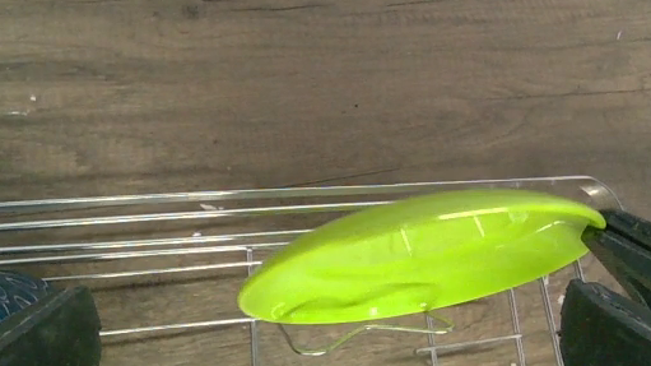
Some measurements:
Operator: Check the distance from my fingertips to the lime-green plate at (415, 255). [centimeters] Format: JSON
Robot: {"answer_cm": 8.9}
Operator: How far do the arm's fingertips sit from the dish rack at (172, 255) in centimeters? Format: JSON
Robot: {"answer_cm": 23.6}
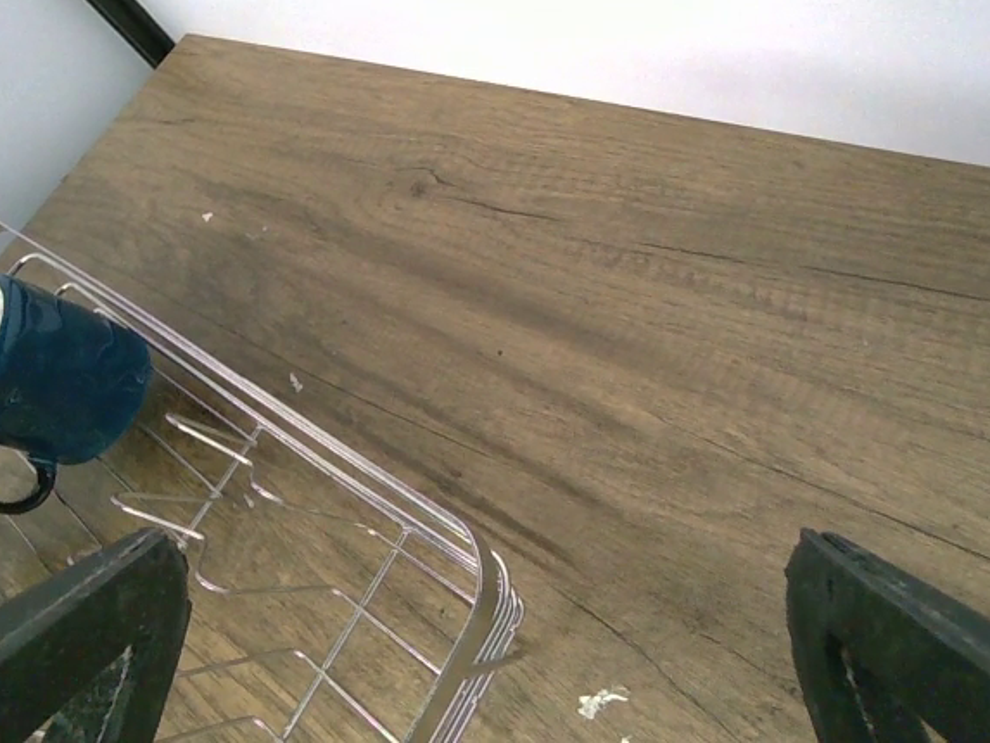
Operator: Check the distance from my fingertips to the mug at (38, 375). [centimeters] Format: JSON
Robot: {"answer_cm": 34.7}
